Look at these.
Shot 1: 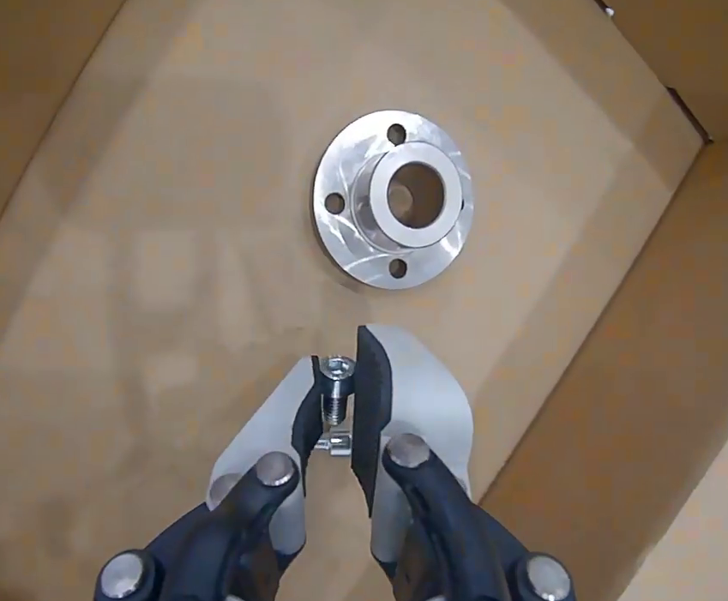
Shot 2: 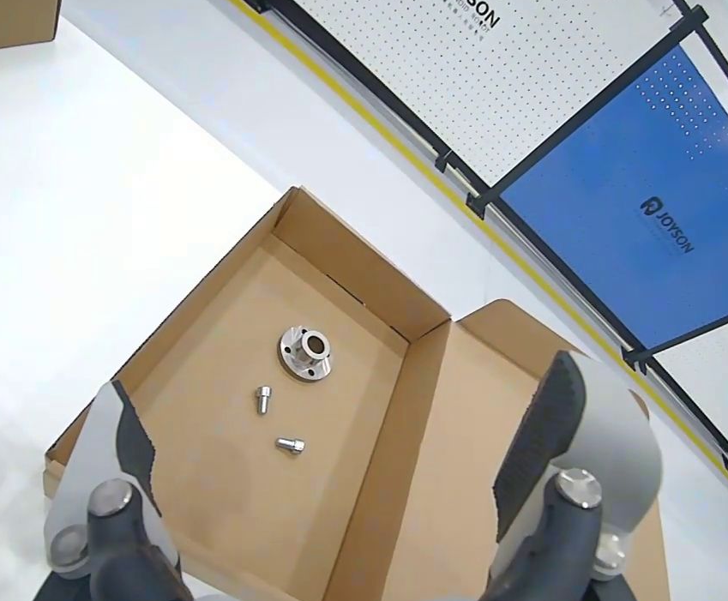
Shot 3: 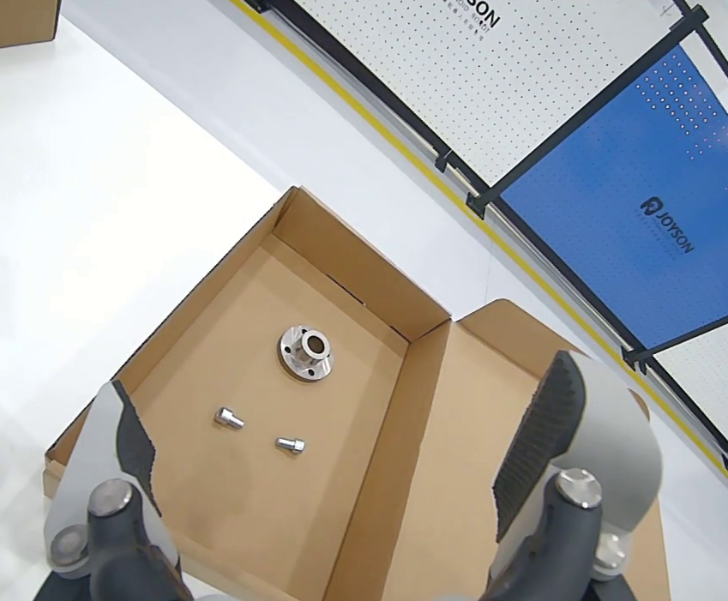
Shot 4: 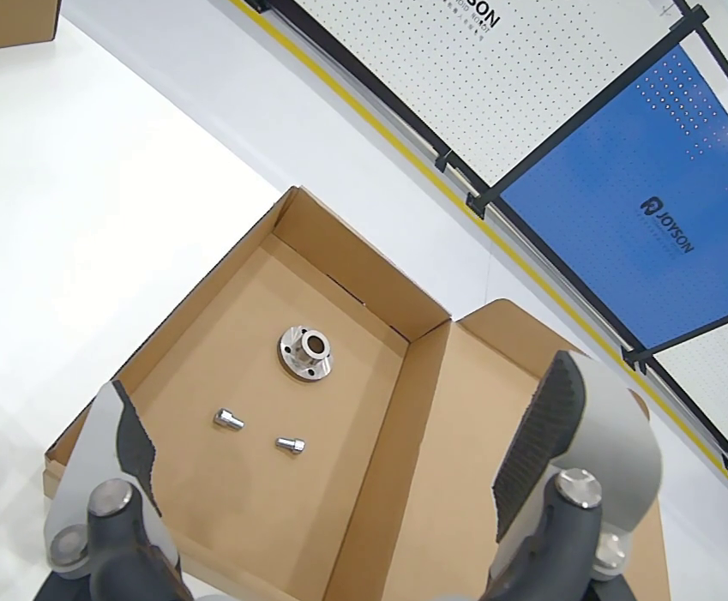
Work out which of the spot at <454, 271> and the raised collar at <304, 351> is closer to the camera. The raised collar at <304, 351>.
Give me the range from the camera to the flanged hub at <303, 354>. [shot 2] Approximately 0.350 m.
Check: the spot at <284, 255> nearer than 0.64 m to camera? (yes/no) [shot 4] Yes.
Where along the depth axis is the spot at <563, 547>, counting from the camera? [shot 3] That's 0.065 m.
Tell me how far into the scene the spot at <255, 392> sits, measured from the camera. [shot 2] The camera is 0.327 m from the spot at <255, 392>.
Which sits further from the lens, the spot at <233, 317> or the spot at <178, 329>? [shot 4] The spot at <233, 317> is more distant.
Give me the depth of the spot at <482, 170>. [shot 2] It's roughly 1.626 m from the lens.
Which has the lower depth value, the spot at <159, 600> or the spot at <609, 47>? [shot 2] It's the spot at <159, 600>.
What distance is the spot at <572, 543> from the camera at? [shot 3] Somewhere near 0.065 m.
